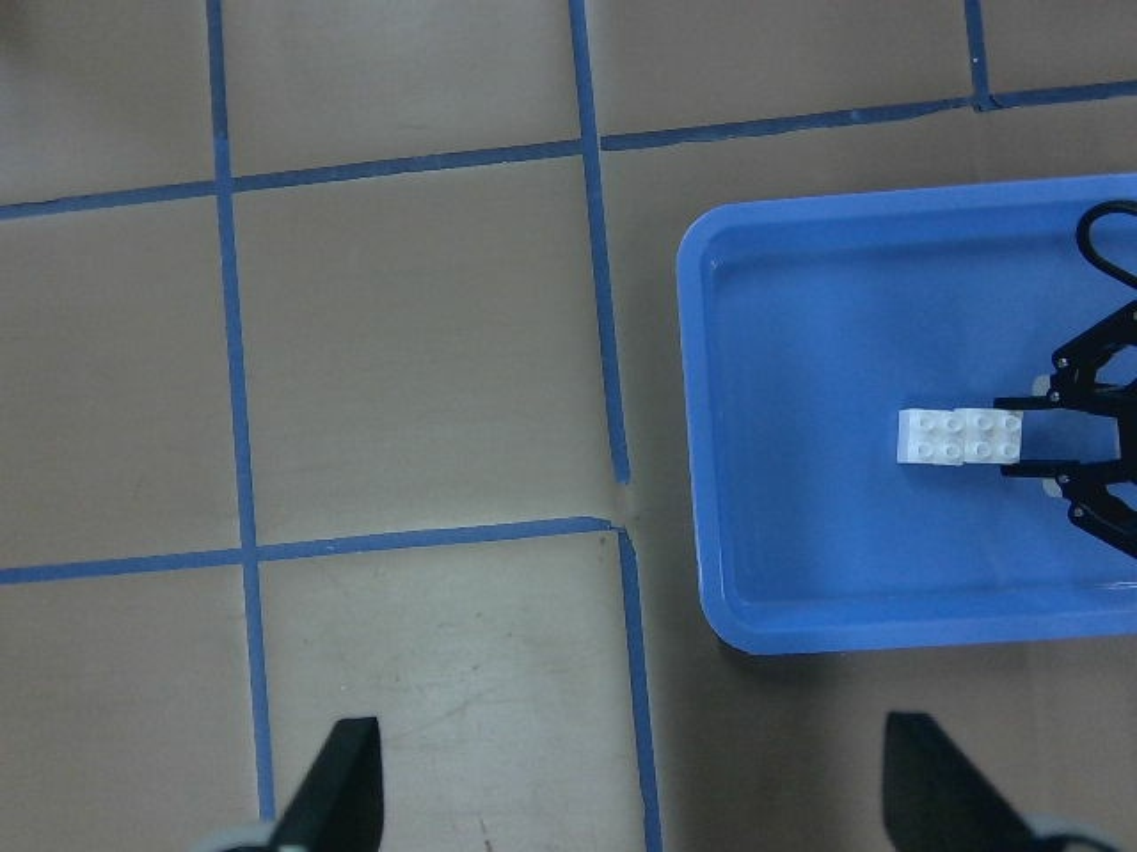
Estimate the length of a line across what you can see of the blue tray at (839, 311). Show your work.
Physical size ≈ 26.5 cm
Edge pixels: (904, 192), (932, 646)
Size in the image = sqrt((932 - 904)^2 + (646 - 192)^2) = 455 px
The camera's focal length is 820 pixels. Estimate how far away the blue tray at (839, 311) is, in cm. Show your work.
Distance = focal length * physical size / size in the image = 820 * 26.5 / 455 = 47.8 cm
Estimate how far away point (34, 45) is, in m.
0.548
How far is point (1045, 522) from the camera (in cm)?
50.0
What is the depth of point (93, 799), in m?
0.524
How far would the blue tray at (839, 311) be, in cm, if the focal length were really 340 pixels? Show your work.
Distance = focal length * physical size / size in the image = 340 * 26.5 / 455 = 19.8 cm
